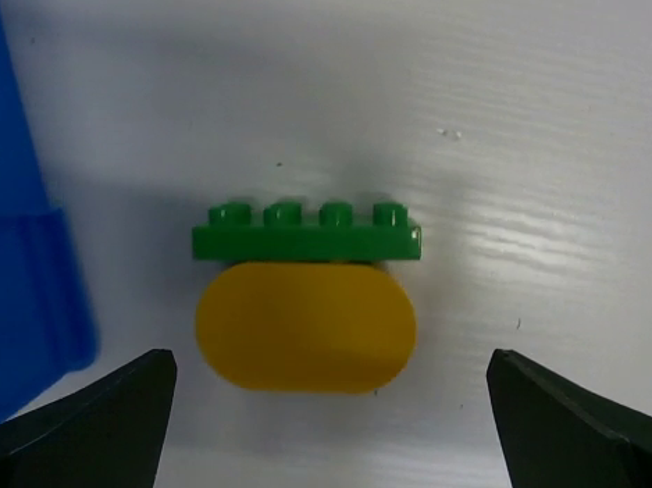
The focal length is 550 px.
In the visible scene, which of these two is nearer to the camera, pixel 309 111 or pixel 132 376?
pixel 132 376

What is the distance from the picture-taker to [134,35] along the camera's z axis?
0.175 m

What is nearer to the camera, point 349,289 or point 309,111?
point 349,289

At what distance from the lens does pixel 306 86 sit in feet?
0.573

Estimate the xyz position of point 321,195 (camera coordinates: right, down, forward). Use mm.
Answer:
(-1, -15, 179)

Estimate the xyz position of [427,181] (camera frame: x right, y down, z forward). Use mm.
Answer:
(33, -20, 177)

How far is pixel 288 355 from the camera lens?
0.493 feet

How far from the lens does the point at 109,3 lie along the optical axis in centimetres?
17.4

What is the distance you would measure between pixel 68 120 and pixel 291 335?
0.334 feet

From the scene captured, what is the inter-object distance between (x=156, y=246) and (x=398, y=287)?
0.085 metres

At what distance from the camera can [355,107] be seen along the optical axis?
17.5cm

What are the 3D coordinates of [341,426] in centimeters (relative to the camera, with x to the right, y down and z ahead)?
(0.5, 6.4, 18.8)

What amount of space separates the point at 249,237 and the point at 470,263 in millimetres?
74

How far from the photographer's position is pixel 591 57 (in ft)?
0.558

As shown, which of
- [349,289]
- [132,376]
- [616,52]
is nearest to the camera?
[132,376]

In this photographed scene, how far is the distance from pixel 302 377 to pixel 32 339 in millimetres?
83

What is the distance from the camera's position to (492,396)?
14.2 centimetres

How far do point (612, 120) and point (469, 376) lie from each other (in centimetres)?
9.5

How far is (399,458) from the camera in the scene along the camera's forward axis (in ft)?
0.621

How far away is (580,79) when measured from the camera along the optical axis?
17.1 cm

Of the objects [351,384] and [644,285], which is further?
[644,285]

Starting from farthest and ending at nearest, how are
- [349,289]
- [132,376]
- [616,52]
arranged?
1. [616,52]
2. [349,289]
3. [132,376]

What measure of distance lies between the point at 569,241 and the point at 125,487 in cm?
14.8
